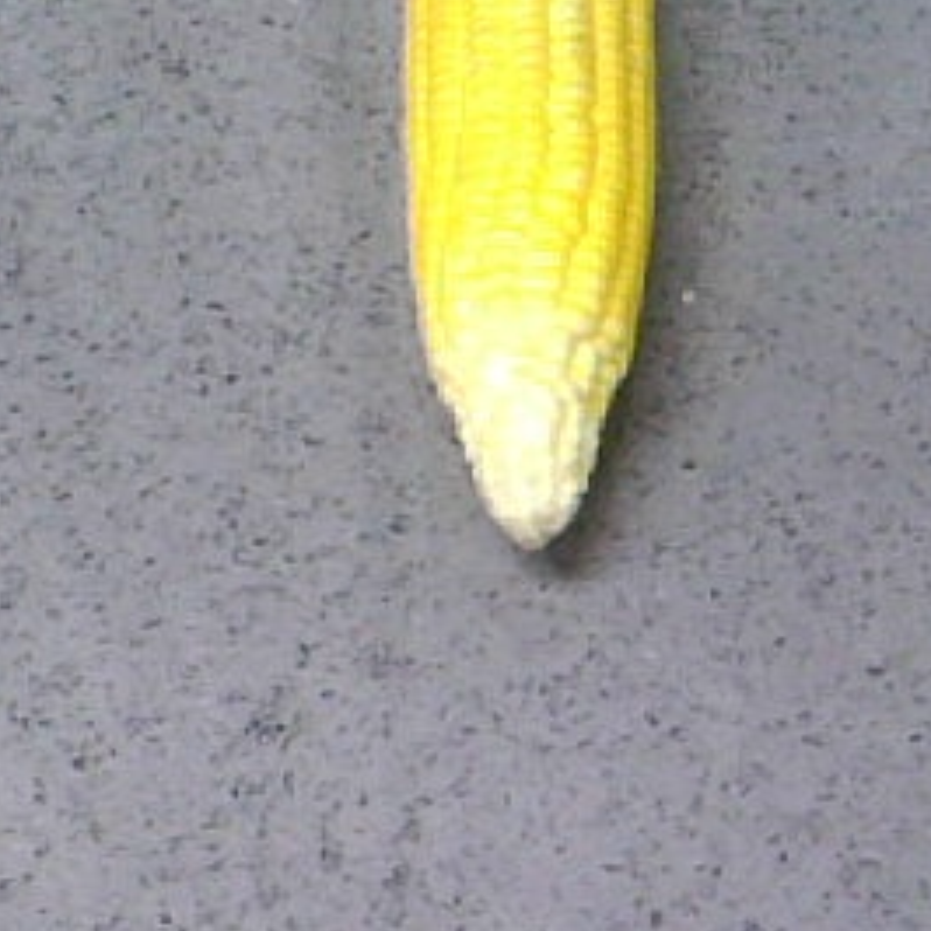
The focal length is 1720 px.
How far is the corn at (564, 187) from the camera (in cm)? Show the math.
True span ≈ 4.4 cm
Endpoints: (411, 187), (652, 187)
Span in pixels = 652 − 411 = 241 px
Distance from the camera = focal length × true span ÷ span in pixels = 1720 × 4.4 ÷ 241 = 31.4 cm
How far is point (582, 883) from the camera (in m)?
0.28
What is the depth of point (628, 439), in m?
0.32
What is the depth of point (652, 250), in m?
0.35
